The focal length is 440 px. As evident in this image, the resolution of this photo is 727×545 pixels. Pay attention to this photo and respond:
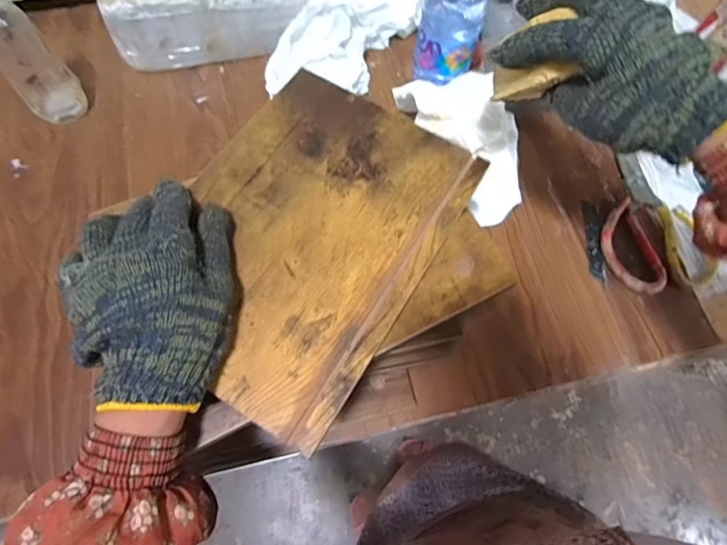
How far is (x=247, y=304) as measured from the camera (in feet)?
0.95

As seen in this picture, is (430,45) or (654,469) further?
(654,469)

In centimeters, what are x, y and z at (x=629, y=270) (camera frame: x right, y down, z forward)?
(29.6, -0.2, 49.4)

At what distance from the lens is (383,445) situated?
1218mm

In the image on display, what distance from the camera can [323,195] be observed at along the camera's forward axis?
1.062ft

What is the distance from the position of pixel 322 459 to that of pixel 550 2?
1157mm

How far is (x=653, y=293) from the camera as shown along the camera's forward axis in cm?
47.6

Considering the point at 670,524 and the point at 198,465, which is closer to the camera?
the point at 198,465

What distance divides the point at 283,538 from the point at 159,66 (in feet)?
3.63

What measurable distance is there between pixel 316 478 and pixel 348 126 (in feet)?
3.52

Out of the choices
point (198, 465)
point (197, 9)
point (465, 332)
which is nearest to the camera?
point (198, 465)

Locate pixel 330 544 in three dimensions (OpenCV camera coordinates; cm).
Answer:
(-8.6, 69.8, 112.9)

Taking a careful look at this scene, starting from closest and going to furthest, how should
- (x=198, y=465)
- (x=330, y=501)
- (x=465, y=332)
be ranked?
1. (x=198, y=465)
2. (x=465, y=332)
3. (x=330, y=501)

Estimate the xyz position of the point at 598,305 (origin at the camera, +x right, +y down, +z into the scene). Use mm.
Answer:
(251, 35, 475)

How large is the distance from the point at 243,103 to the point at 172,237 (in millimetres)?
370

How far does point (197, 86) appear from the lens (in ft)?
1.86

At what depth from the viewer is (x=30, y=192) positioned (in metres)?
0.51

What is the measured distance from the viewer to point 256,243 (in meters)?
0.31

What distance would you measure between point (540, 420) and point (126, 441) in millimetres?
1265

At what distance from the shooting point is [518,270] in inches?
19.18

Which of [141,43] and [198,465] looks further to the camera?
[141,43]

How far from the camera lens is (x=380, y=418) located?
417 mm

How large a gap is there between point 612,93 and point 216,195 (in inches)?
10.63
